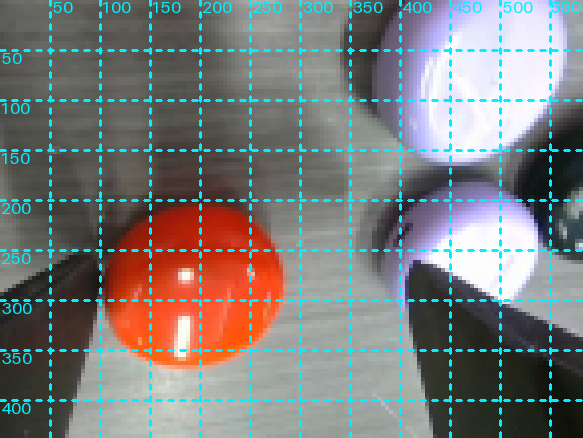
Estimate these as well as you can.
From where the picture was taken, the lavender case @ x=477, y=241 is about 16.4 centimetres away.
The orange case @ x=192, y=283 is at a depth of 13.8 centimetres.
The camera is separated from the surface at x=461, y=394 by 11.4 centimetres.
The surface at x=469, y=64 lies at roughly 13.1 centimetres from the camera.
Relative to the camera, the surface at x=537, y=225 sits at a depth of 17.4 centimetres.
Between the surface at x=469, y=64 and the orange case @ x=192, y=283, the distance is 8.3 centimetres.
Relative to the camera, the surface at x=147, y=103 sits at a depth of 13.4 centimetres.
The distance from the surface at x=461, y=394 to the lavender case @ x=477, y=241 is 6.1 centimetres.
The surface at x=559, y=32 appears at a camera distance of 13.7 centimetres.
